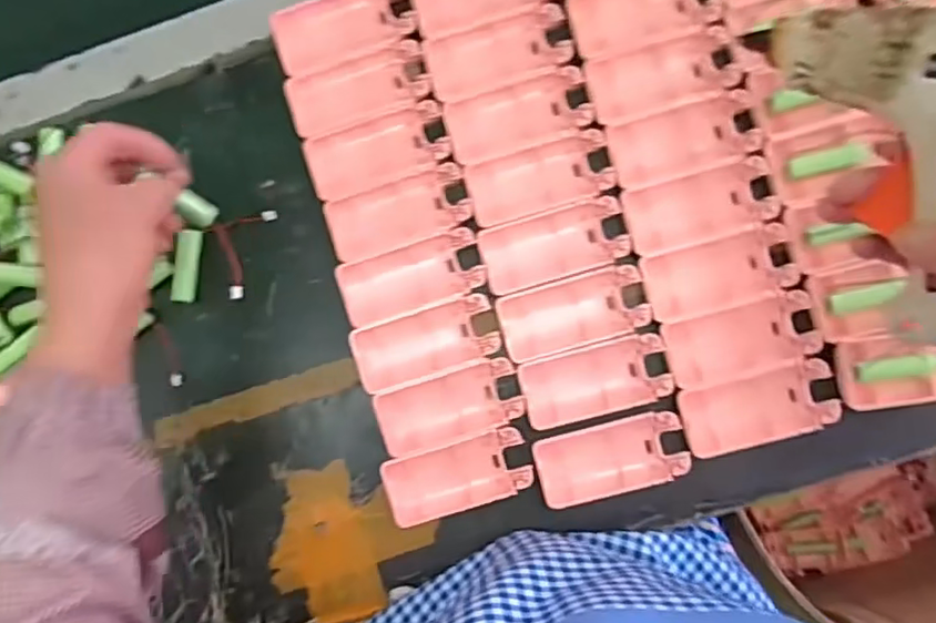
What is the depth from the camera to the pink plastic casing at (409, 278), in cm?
45.1
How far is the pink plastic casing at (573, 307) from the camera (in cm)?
44.8
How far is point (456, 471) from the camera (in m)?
0.433
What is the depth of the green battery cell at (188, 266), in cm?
46.9
